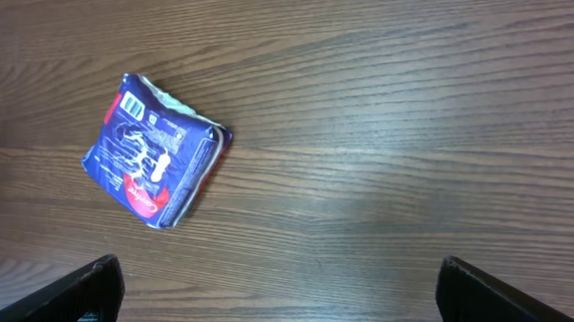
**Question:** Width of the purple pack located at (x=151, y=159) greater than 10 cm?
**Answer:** Yes

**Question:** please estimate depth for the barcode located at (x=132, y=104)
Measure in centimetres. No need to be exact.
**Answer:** 34

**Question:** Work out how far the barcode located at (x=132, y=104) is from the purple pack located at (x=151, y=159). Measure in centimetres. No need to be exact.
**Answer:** 6

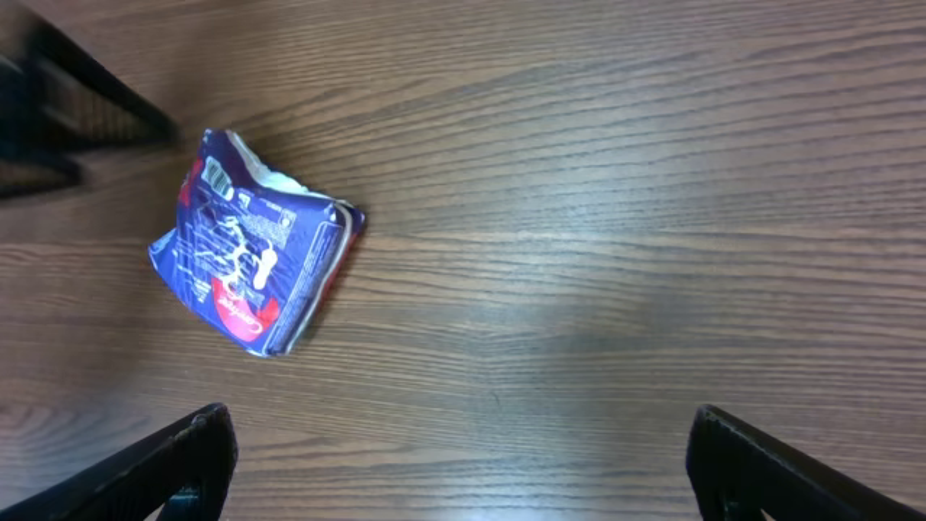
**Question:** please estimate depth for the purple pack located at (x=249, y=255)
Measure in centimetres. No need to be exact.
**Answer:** 33

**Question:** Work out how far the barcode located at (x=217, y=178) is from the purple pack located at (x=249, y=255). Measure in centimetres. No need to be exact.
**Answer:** 6

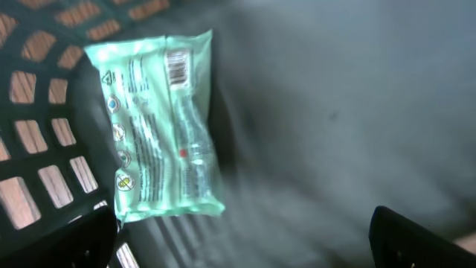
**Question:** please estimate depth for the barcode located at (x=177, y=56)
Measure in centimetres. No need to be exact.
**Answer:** 17

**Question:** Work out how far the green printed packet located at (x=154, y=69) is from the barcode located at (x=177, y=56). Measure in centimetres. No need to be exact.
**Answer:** 2

